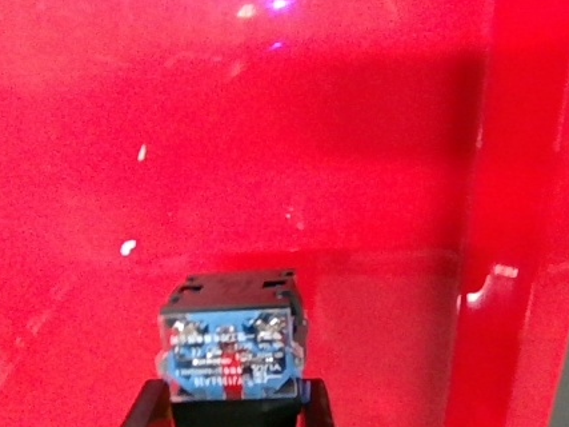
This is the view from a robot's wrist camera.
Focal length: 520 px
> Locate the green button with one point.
I can't answer that: there isn't a green button in the photo.
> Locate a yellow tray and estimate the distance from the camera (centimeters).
I can't spot any yellow tray.
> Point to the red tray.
(104,110)
